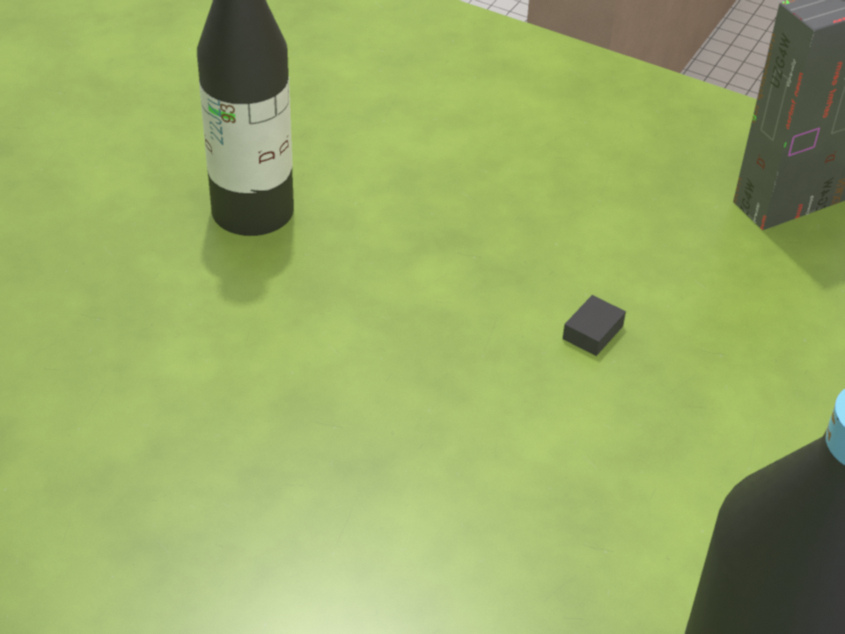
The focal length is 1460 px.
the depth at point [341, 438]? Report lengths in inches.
35.7 inches
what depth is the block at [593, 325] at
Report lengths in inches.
38.0 inches
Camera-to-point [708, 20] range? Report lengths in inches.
90.3 inches
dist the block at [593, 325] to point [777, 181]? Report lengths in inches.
7.2 inches
